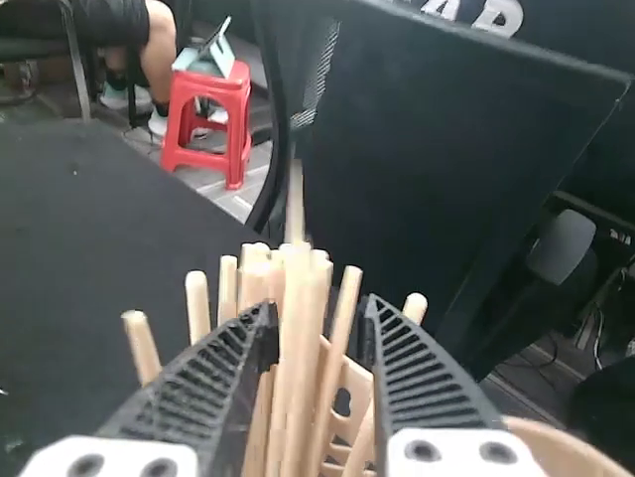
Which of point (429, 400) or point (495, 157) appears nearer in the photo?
point (429, 400)

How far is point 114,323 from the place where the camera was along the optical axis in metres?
0.337

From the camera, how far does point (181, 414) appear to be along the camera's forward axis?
0.280ft

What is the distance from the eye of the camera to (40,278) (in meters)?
0.357

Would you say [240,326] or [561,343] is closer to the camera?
[240,326]

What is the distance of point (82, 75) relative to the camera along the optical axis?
151.9 centimetres

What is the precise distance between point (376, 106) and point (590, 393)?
3.201ft

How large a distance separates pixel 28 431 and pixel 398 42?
443 mm

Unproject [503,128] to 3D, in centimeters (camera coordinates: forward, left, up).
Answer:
(44.3, -18.7, 10.1)

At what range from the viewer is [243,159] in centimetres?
154.1

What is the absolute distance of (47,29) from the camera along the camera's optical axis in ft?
4.587

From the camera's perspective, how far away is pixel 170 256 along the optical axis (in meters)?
0.401

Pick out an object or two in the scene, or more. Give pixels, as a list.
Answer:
- tall chopstick (295,213)

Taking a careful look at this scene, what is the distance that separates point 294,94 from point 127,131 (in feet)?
4.232

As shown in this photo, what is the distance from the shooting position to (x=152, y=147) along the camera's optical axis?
1609mm

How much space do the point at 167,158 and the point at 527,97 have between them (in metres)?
1.296

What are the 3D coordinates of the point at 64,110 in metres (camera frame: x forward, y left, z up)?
(1.689, 0.922, 0.452)
